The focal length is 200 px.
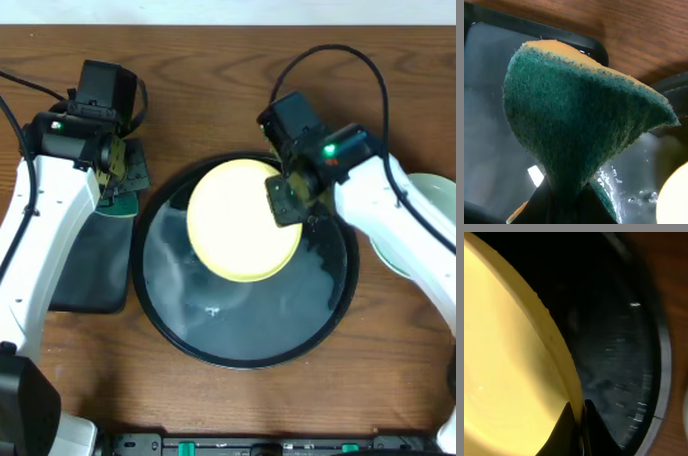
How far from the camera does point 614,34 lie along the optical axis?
246 millimetres

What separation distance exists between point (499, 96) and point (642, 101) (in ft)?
0.718

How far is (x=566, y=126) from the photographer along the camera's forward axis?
0.069 meters

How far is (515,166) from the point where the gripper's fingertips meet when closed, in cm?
18.4

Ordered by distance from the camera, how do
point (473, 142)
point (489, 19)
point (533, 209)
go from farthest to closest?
point (473, 142), point (489, 19), point (533, 209)

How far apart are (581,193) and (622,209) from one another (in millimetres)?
217

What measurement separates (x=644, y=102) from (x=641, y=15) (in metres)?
0.212

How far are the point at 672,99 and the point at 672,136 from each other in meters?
0.045

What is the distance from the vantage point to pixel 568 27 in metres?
0.246

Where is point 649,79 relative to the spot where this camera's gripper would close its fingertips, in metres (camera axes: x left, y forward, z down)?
(-0.094, 0.155, -0.074)

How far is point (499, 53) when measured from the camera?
0.248m

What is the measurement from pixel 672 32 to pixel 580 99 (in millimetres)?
229

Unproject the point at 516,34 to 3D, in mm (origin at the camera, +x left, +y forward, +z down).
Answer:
(74, 246, -96)

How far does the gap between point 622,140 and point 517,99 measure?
40mm

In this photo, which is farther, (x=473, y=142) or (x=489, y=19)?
(x=473, y=142)

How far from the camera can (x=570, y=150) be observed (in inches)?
2.77

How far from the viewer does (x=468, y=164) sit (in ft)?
0.857

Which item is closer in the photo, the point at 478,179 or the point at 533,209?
the point at 533,209

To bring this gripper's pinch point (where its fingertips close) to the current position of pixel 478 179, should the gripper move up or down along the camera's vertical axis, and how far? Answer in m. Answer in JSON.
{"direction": "down", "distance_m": 0.057}

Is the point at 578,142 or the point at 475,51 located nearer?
the point at 578,142

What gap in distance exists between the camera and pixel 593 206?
0.066m

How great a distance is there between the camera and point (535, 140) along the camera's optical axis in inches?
2.84

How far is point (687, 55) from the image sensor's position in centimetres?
24.7

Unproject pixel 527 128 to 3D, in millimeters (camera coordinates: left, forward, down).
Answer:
(18, 72, 6)

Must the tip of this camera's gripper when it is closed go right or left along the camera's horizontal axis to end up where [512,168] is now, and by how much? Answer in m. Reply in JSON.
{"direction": "left", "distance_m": 0.077}

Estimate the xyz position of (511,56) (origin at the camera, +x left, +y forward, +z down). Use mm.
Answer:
(82, 249, -69)

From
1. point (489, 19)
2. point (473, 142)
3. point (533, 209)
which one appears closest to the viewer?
point (533, 209)
